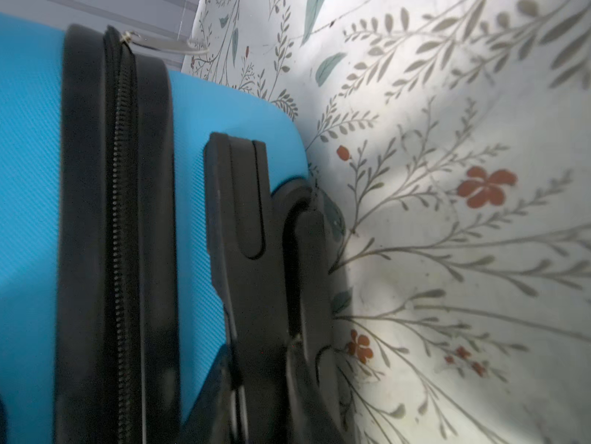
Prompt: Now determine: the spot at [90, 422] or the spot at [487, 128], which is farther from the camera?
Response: The spot at [487, 128].

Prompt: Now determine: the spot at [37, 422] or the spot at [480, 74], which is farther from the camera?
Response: The spot at [480, 74].

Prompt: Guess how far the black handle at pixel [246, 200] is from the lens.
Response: Roughly 3.4in.

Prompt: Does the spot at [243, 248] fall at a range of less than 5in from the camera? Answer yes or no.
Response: Yes.

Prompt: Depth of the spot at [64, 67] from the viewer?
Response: Roughly 2.7in.

